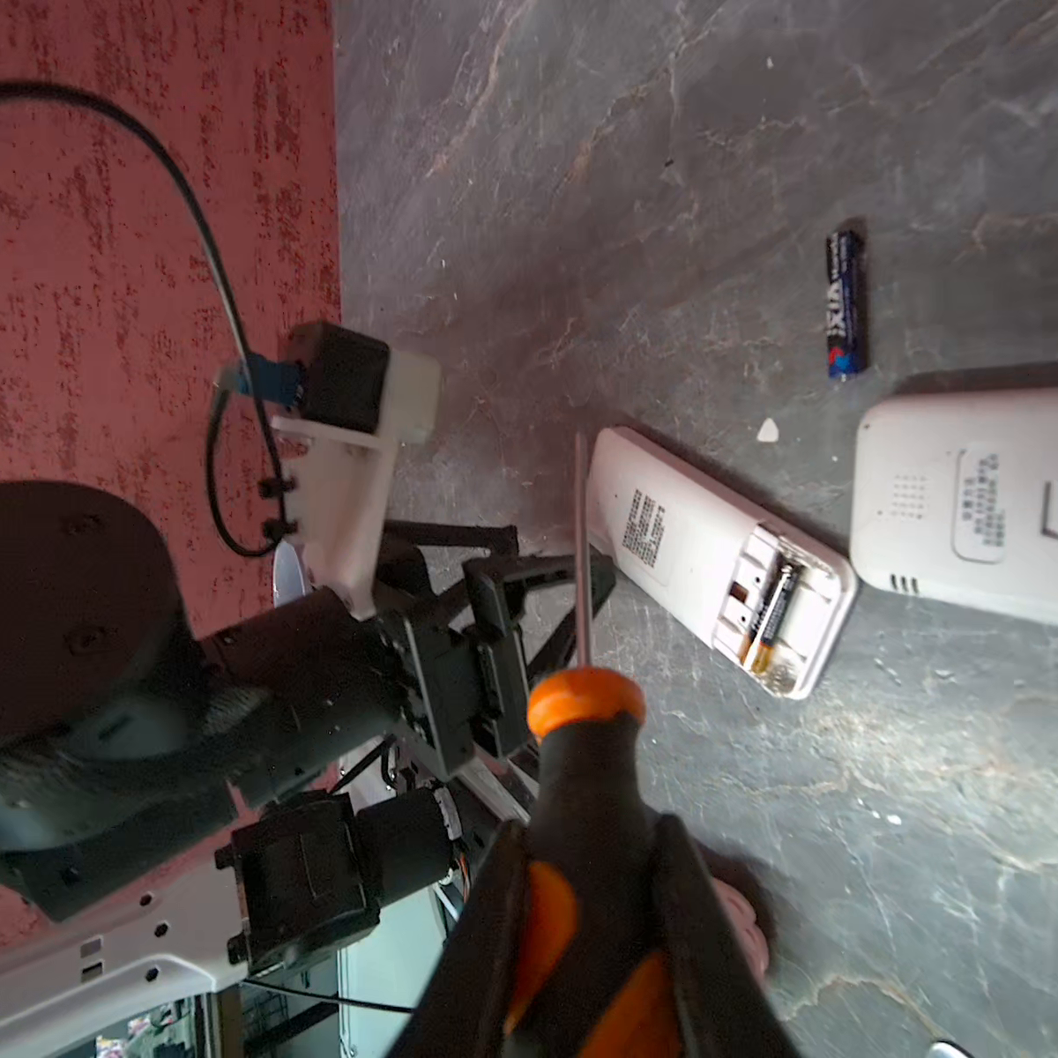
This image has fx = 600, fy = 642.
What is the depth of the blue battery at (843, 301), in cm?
18.4
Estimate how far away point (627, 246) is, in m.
0.273
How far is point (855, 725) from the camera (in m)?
0.202
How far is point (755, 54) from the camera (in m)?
0.215
